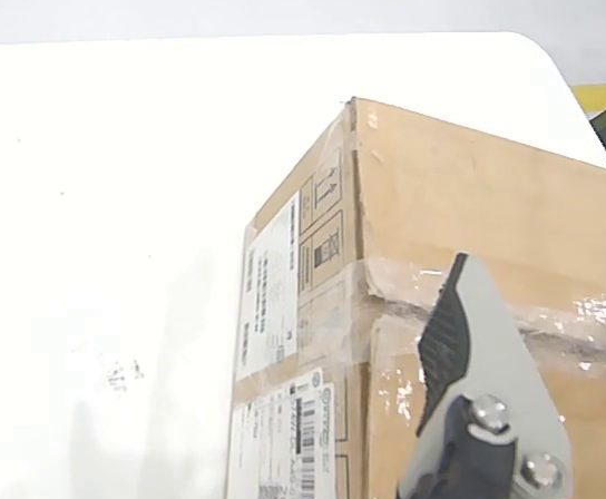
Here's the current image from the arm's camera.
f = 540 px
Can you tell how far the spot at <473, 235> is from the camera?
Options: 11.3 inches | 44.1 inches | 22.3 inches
11.3 inches
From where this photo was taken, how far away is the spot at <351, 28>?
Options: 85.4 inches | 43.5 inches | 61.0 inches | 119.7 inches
61.0 inches
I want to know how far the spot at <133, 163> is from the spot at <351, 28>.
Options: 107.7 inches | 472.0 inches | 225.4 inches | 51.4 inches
51.4 inches
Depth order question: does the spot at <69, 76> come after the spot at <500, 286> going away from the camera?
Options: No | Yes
Yes
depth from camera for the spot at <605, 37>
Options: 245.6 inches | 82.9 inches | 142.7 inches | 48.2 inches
82.9 inches
